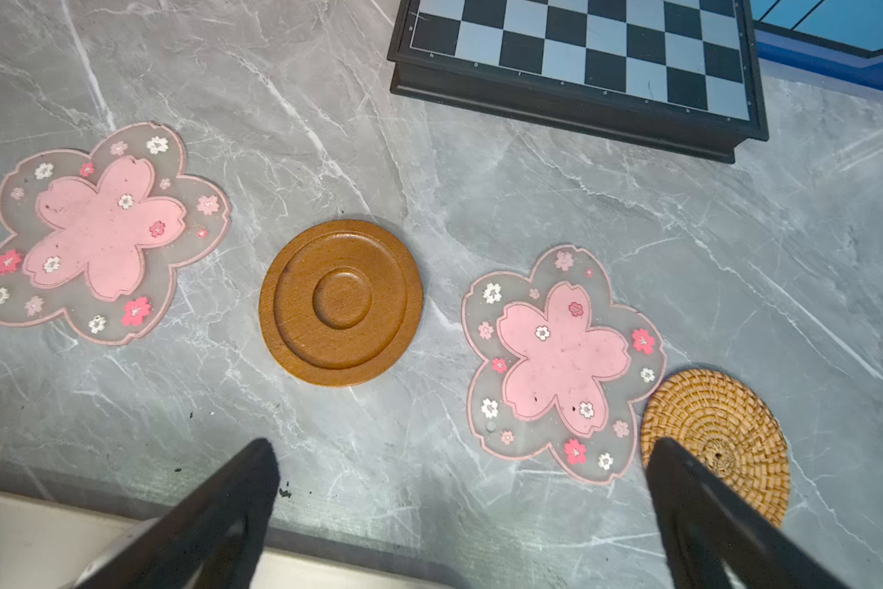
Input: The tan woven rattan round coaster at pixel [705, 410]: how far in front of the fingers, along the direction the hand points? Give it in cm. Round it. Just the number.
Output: 13
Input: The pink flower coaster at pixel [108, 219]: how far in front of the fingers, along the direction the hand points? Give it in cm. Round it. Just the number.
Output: 19
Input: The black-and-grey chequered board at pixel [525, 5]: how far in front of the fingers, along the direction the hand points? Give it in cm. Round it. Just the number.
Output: 31
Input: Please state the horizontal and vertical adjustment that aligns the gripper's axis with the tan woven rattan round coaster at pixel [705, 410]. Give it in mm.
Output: right by 178 / down by 137
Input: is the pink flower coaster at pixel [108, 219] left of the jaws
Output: yep
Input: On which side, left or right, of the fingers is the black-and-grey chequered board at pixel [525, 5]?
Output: right
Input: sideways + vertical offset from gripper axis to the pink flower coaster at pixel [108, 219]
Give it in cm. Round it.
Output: left by 25 / down by 2
